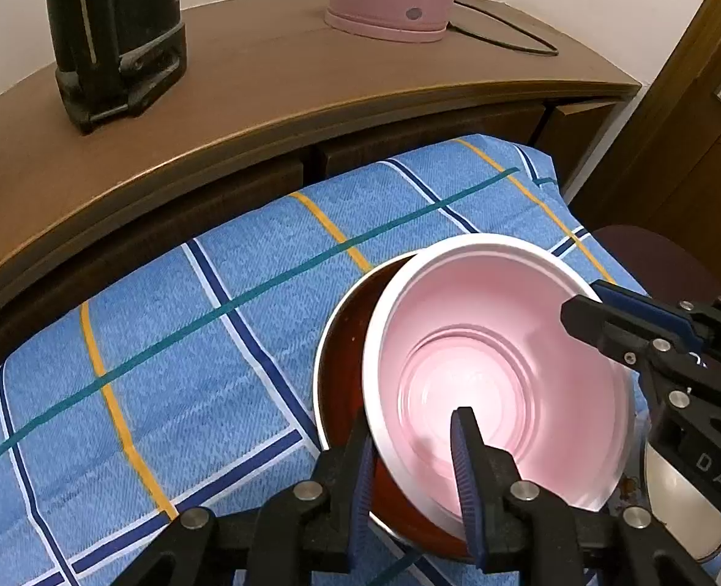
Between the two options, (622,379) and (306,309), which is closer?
(622,379)

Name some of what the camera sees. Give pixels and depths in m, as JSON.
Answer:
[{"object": "blue checked cloth", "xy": [163, 365], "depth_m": 0.173}, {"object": "brown bowl", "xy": [346, 365], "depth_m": 0.134}, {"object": "pink bowl", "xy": [505, 365], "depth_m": 0.166}]

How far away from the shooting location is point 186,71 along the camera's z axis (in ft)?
0.840

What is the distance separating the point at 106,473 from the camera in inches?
5.43

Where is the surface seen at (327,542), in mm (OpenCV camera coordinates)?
(-8, 51, 65)

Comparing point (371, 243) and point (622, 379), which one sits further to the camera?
point (371, 243)

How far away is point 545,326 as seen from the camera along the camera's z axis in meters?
0.154

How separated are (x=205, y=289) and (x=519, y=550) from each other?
0.194m

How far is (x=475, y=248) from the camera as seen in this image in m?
0.141

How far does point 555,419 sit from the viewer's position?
149 mm

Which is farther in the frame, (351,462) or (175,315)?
(175,315)

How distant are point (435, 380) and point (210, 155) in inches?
7.20

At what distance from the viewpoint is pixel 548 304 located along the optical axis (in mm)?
150

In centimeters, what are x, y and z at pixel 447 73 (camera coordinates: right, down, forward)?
(7.3, -20.6, 29.9)

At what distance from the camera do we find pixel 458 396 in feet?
0.533

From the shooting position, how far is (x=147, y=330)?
18.2 cm

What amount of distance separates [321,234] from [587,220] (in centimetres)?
80.7

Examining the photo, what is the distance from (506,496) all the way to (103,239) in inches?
9.78
